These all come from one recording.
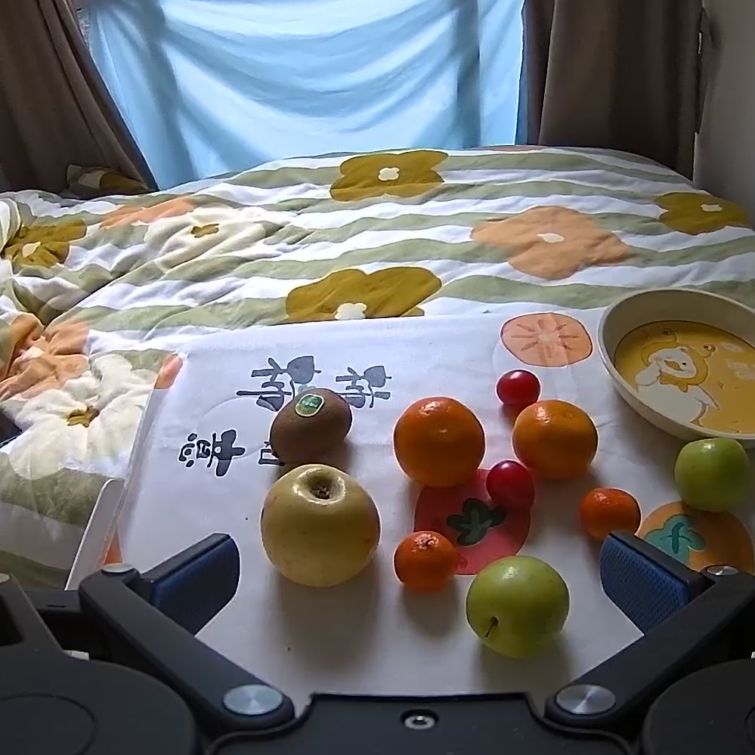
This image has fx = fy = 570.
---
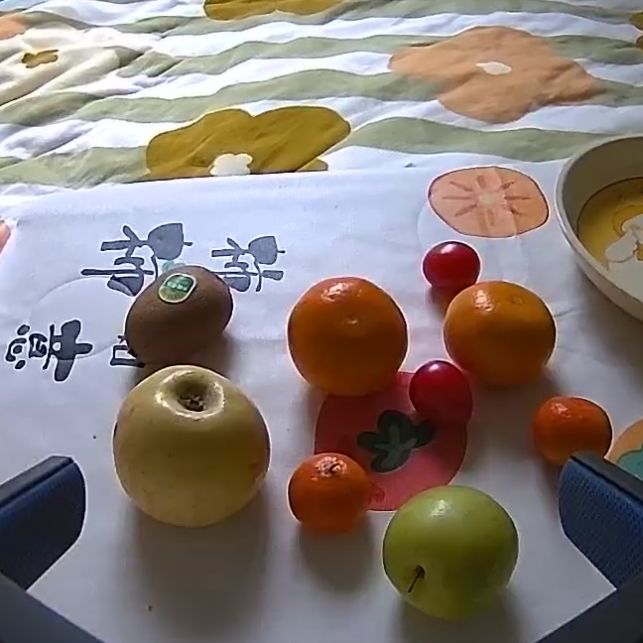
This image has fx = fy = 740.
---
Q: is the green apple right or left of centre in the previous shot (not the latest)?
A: Right
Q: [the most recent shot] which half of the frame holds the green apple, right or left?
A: Right
